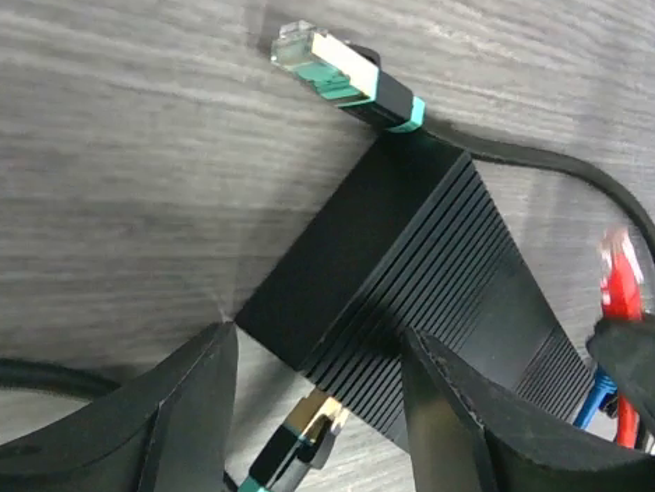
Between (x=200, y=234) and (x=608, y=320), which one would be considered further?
(x=608, y=320)

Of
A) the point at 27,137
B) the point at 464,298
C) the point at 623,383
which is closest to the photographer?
the point at 27,137

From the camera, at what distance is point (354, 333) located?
0.140m

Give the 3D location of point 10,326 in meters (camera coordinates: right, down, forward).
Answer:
(-0.063, 0.016, 0.119)

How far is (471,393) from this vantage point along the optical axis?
0.095 m

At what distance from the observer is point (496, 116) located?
0.188m

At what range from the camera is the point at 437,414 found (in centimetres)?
9.6

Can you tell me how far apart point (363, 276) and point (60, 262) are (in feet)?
0.210

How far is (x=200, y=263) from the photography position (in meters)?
0.141

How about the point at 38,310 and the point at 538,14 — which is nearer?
the point at 38,310

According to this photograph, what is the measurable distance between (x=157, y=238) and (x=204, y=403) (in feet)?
0.135

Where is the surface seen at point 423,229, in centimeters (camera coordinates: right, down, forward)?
(2.3, -0.4, 14.3)

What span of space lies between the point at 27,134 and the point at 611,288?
17.5cm

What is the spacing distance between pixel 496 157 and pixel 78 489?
0.533 ft

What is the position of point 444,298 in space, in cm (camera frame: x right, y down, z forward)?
(3.1, 1.4, 15.8)

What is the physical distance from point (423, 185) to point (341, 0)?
47 millimetres

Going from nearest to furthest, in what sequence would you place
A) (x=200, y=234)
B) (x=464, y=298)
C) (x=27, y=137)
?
(x=27, y=137), (x=200, y=234), (x=464, y=298)

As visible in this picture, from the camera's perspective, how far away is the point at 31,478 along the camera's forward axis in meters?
0.046

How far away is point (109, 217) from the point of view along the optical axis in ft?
0.408

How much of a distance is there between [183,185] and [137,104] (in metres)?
0.020

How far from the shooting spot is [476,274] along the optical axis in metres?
0.164

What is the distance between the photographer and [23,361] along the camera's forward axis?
0.122m
